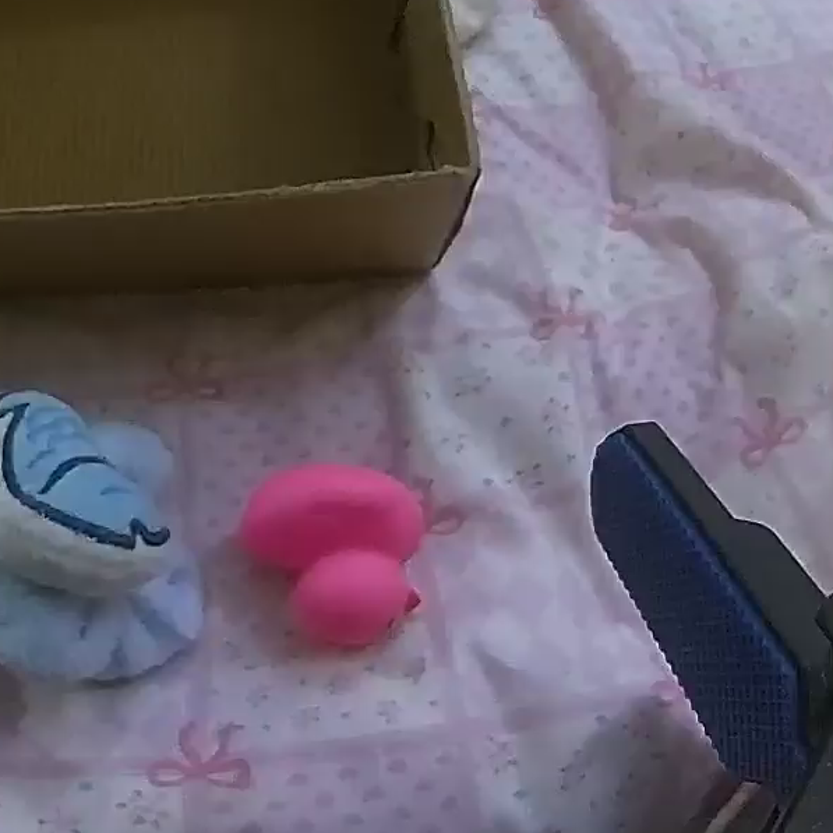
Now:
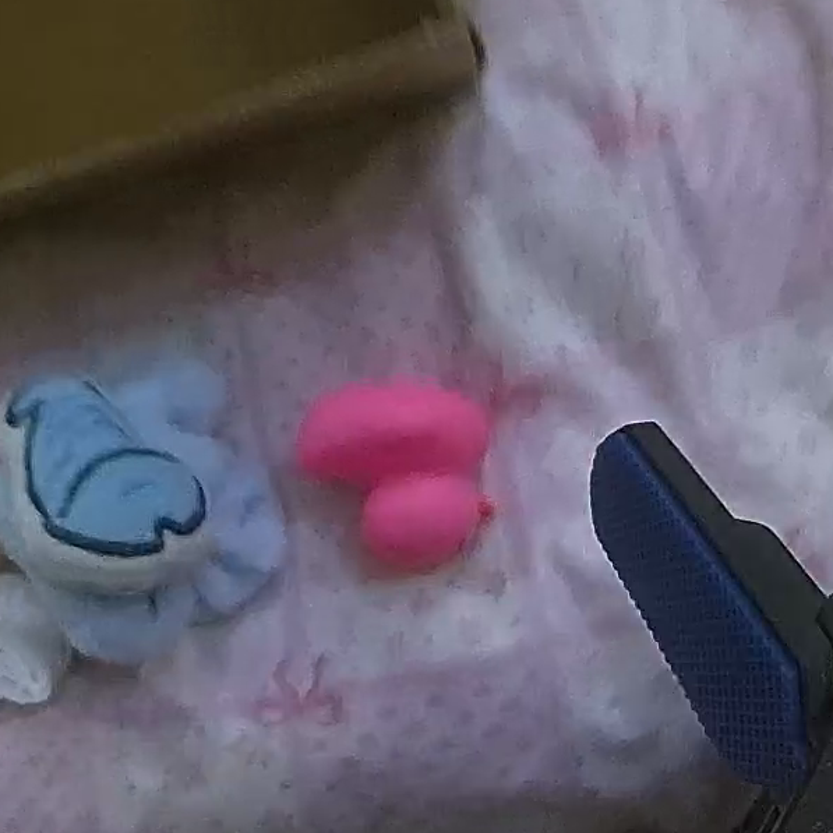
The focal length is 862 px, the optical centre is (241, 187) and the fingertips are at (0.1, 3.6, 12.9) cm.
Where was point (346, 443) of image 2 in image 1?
[296, 510]
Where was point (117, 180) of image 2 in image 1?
[102, 265]
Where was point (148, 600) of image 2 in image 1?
[85, 616]
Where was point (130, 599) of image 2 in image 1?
[75, 604]
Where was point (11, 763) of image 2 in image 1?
out of view
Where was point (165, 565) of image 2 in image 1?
[129, 568]
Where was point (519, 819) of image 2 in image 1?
out of view
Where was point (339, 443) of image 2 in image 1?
[289, 510]
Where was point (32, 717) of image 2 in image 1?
out of view
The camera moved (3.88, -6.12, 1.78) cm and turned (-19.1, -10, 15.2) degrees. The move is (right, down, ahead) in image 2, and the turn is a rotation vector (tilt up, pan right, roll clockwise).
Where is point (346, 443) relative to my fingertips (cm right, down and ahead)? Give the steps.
In image 1: (296, 510)
Lens distortion: large, but it has little effect on this depth
Without the rotation = (296, 510) rotated by (19.1, 10, -15.2) degrees = (486, 172)
Disparity in y = 172 - 443 = -271 px
Pixels from centre = 172 - 187 = -15 px
Depth = (focal length * move down - pixels from centre * move ahead) / disparity = (862 * (-6.12) - (-15) * 1.78) / (-271) = (-5275.44 - (-26.7)) / (-271) = -5248.74 / (-271) = 19.4 cm
Right of the camera ~ 2.5 cm
Down from the camera ~ 6.0 cm
Offset = (right, down, depth) - fingertips = (2.5, 6.0, 19.4) - (0.1, 3.6, 12.9) = (2.4, 2.4, 6.5) cm
Would closing now pinch that exact spot? no
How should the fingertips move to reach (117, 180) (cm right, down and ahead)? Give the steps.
In image 1: (102, 265)
Lens distortion: small
Without the rotation = (102, 265) rotated by (19.1, 10, -15.2) degrees = (239, -9)
Disparity in y = -9 - 180 = -189 px
Pixels from centre = -9 - 187 = -196 px
Depth = (focal length * move down - pixels from centre * move ahead) / disparity = (862 * (-6.12) - (-196) * 1.78) / (-189) = (-5275.44 - (-348.88)) / (-189) = -4926.56 / (-189) = 26.1 cm
Right of the camera = (x - centre x) * depth / focal length = (117 - 241) * 26.1 / 862 = -3.8 cm
Down from the camera = (y - centre y) * depth / focal length = (180 - 187) * 26.1 / 862 = -0.2 cm
Offset = (right, down, depth) - fingertips = (-3.8, -0.2, 26.1) - (0.1, 3.6, 12.9) = (-3.9, -3.8, 13.2) cm
Would closing now pinch that exact spot? no
